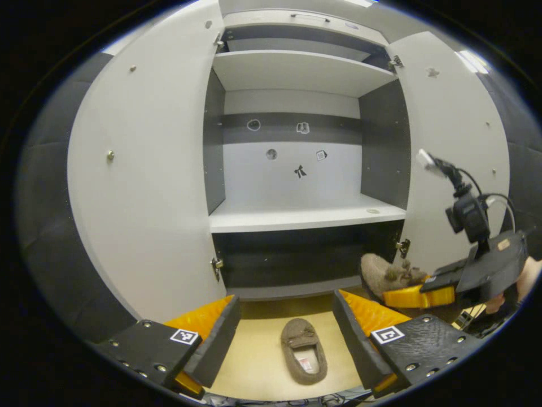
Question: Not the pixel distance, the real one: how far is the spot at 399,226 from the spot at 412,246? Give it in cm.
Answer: 8.0 cm

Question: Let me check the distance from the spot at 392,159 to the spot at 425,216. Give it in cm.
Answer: 21.5 cm

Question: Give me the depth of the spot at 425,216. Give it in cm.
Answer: 28.9 cm

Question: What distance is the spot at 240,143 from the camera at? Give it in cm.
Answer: 58.2 cm

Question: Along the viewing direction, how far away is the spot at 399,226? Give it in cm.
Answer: 38.5 cm

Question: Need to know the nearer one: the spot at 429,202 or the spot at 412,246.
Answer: the spot at 429,202

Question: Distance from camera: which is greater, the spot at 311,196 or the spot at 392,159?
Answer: the spot at 311,196

